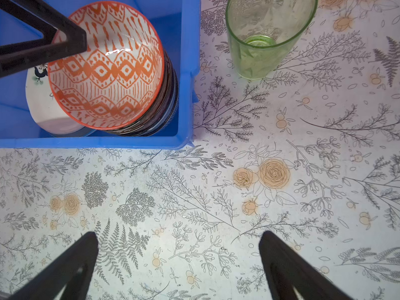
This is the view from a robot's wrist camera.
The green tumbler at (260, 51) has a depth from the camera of 17.3 centimeters.
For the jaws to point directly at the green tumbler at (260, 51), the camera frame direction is up.
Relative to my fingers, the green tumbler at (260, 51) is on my right.
